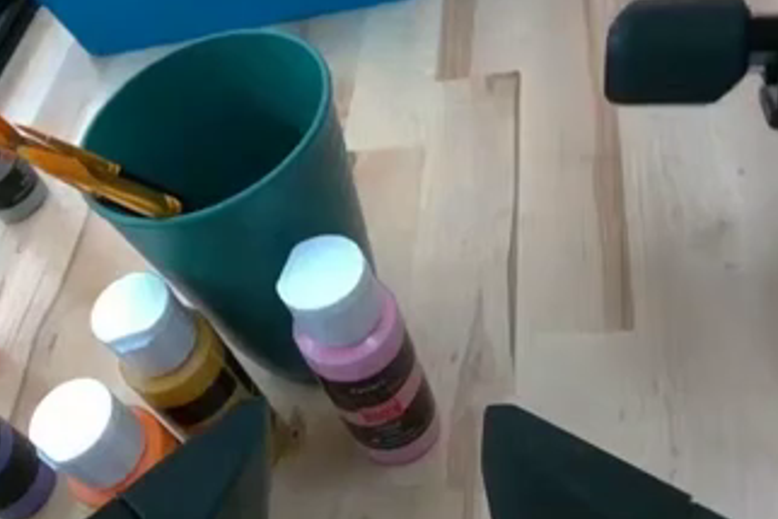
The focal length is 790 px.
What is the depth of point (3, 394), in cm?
37.4
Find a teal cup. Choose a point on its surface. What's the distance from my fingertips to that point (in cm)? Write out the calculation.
Where the fingertips would meet: pixel (379, 434), depth ≈ 11.0 cm
Teal cup: pixel (216, 124), depth ≈ 28.7 cm
Forward = object depth - fingertip depth = 28.7 - 11.0 = 17.7 cm
Right of the fingertips ≈ -4.3 cm
Down from the fingertips ≈ -8.3 cm
Distance = √(forward² + right² + down²) = √(17.7² + (-4.3)² + (-8.3)²) = 20.0 cm
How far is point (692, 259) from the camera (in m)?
0.300
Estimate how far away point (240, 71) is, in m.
0.273
